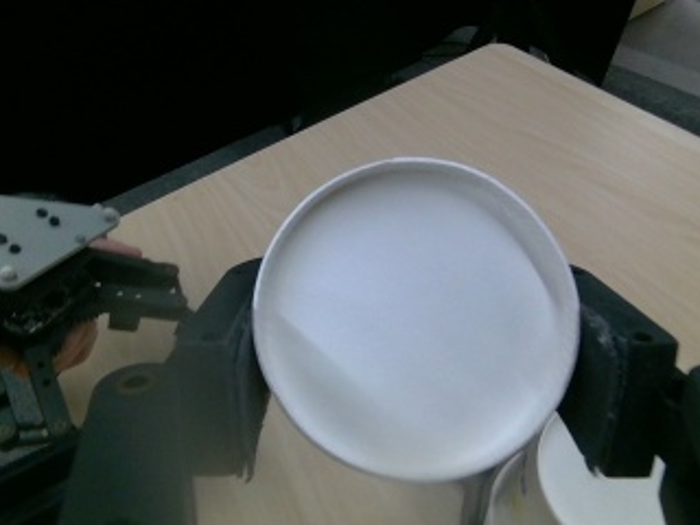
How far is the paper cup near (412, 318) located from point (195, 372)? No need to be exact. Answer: Approximately 4 centimeters.
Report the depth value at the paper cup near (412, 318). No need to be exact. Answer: Approximately 8 centimeters.
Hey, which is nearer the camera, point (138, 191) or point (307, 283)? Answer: Point (307, 283).
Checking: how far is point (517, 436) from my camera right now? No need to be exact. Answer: Approximately 8 centimeters.
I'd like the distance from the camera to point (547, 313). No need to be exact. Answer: Approximately 8 centimeters.
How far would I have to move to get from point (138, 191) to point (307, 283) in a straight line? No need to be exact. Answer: Approximately 149 centimeters.
